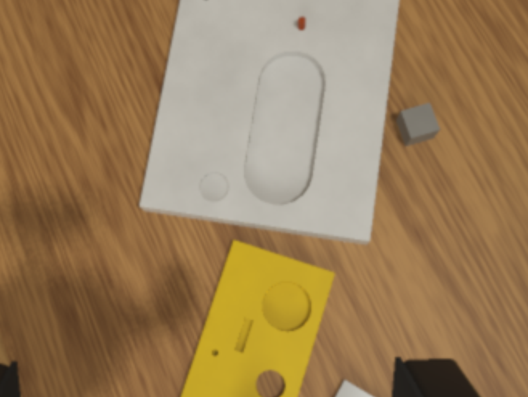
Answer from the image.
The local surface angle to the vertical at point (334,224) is 90 degrees.
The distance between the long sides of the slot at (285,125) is 2.1 in.
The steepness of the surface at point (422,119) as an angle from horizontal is 0 degrees.
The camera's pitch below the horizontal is 78 degrees.
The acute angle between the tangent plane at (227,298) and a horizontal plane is 0 degrees.
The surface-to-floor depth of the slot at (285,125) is 0.4 in.
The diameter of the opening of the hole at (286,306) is 1.5 in.
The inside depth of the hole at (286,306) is 0.3 in.
